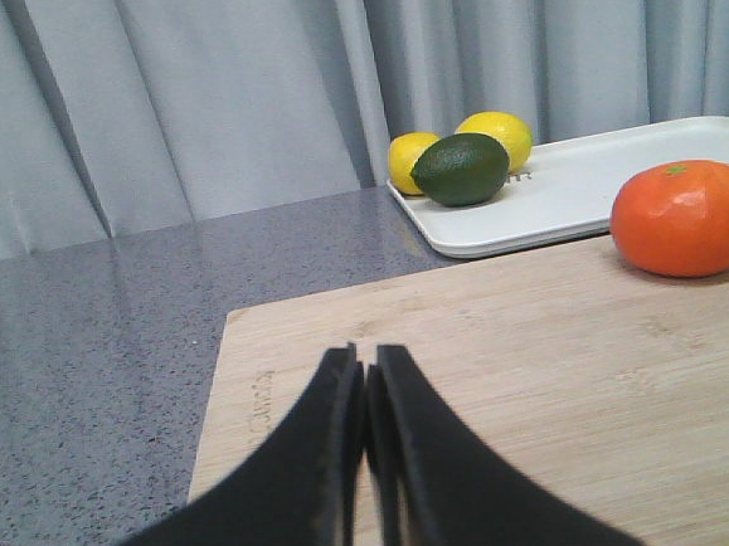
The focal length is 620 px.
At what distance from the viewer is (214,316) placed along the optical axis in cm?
42.7

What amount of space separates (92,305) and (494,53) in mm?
492

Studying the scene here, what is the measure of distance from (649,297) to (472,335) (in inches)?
3.66

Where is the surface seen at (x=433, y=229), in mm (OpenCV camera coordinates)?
(58, -36, 512)

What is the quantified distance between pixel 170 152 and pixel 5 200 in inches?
6.75

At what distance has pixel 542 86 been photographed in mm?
723

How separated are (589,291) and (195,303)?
0.274 meters

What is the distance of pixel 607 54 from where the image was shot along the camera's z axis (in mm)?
698

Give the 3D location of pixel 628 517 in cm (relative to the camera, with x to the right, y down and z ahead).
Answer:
(7.9, 7.3, 18.9)

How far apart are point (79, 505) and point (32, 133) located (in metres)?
0.468

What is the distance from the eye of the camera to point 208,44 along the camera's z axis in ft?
2.021

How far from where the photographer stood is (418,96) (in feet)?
2.274

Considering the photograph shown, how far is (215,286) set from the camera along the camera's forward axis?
0.482 m

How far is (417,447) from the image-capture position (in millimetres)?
82

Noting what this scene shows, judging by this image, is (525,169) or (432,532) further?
(525,169)

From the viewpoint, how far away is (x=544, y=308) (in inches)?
12.67

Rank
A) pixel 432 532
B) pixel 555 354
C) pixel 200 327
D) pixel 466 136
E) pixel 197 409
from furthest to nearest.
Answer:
pixel 466 136 → pixel 200 327 → pixel 197 409 → pixel 555 354 → pixel 432 532

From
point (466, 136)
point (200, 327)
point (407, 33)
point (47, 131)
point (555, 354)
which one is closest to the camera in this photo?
point (555, 354)

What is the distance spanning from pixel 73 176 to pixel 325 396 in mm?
625

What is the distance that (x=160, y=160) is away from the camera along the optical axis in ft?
2.116

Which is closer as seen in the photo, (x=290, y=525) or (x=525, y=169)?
(x=290, y=525)

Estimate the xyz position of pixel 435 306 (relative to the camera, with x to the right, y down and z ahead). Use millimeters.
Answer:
(39, 18, 345)

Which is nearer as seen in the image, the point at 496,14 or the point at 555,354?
the point at 555,354
